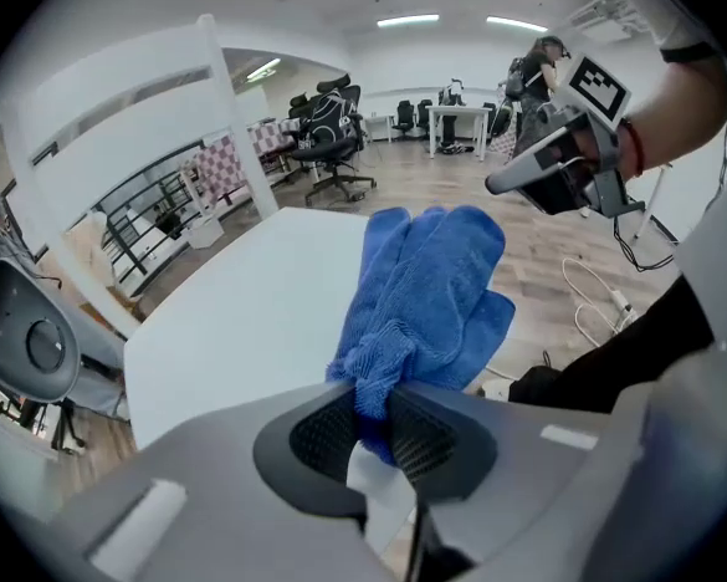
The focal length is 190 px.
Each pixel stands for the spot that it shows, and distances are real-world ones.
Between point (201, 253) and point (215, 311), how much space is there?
1.739 metres

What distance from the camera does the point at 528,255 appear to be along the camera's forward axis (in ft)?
2.487

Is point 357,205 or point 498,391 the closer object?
point 498,391

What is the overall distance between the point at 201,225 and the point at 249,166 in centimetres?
158.7

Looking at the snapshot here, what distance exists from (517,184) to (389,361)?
214 mm

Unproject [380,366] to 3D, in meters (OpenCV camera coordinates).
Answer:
(0.009, 0.040, 0.095)

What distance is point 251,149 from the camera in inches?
10.47

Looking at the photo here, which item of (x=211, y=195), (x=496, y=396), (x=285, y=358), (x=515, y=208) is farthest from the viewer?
(x=211, y=195)

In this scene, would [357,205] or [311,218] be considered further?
[357,205]

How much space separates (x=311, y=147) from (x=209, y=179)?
0.916 metres

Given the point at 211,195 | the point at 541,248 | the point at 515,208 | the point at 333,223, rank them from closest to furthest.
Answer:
the point at 333,223, the point at 541,248, the point at 515,208, the point at 211,195

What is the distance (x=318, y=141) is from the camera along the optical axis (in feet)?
4.323

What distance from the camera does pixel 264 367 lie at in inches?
5.48

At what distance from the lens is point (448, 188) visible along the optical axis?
142.4 centimetres

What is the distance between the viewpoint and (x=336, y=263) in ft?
0.701

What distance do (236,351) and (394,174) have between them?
221.0 centimetres

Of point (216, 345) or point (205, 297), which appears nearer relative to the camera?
point (216, 345)

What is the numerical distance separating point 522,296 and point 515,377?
35.0 centimetres

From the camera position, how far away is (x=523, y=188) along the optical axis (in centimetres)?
16.0

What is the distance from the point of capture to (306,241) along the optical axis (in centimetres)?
25.5

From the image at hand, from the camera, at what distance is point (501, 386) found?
0.403m

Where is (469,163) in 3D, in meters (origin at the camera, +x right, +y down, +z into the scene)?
(1.416, -1.717, 2.010)

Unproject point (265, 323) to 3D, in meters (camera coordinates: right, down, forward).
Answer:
(-0.095, 0.032, 0.169)
